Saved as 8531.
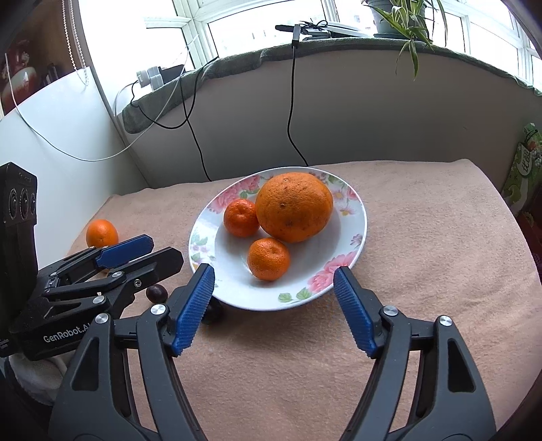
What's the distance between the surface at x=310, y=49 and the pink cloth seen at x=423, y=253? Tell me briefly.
Roughly 36.5 cm in a straight line.

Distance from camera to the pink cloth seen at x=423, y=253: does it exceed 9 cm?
yes

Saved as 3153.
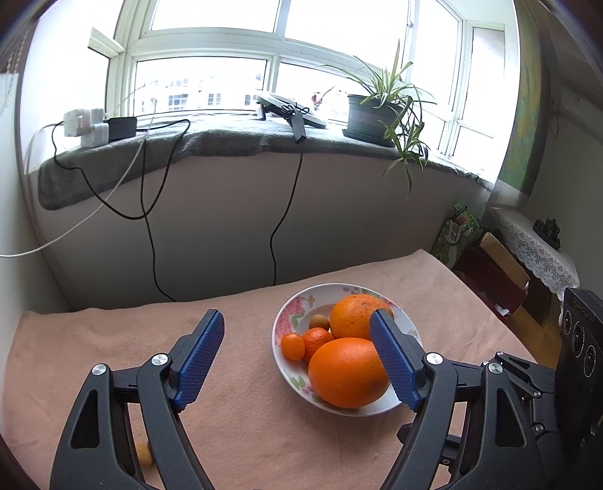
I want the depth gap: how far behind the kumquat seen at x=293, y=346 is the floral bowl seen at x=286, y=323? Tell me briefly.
The floral bowl seen at x=286, y=323 is farther by 3.9 cm.

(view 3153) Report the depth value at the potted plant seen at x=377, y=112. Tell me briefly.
That's 45.0 cm.

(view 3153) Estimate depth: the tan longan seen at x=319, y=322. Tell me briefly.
It's roughly 25.8 cm from the lens.

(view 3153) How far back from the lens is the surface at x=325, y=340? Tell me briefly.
Its depth is about 22.4 cm.

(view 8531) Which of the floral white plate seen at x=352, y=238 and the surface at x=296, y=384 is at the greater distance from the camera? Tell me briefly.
The floral white plate seen at x=352, y=238 is farther.

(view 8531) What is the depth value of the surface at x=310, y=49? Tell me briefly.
That's 28.5 cm.

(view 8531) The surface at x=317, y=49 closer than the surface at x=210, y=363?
no

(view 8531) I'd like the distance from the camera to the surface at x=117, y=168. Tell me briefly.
The camera is 47.7 cm from the surface at x=117, y=168.

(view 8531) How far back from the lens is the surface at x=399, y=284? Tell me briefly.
I'd say 14.9 cm.

